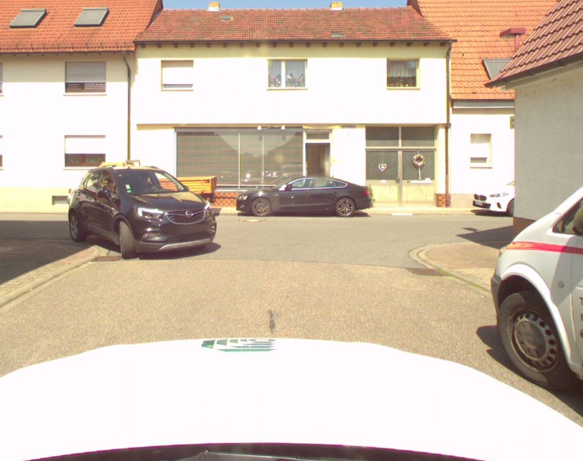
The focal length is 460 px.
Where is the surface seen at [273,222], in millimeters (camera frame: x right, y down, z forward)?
(-578, -250, 12790)

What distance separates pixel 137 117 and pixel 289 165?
26.0 feet

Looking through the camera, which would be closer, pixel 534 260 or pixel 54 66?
pixel 534 260

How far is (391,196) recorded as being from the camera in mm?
19006

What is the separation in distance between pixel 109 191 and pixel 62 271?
2027 mm

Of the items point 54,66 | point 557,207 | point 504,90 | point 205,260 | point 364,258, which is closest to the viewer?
point 557,207

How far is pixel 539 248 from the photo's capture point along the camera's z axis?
3500 mm

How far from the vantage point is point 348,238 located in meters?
10.7

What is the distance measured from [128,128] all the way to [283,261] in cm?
1251

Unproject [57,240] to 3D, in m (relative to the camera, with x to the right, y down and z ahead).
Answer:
(-5.31, 0.24, 9.83)

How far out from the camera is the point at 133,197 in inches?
312

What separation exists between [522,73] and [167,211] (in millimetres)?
6508

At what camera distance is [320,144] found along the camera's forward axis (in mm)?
18796

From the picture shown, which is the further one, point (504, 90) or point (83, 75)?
point (83, 75)

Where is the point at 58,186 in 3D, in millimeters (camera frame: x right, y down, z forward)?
(-9500, -1723, 17397)

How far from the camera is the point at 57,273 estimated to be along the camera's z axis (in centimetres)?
653

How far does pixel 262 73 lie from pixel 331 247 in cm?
1058

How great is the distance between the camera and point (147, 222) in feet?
24.8

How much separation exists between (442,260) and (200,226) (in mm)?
4296

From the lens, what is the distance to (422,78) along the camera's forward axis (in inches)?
712

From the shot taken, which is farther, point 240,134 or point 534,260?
point 240,134

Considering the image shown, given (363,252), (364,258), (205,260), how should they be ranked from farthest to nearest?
1. (363,252)
2. (364,258)
3. (205,260)

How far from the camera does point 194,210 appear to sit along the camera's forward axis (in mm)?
7960
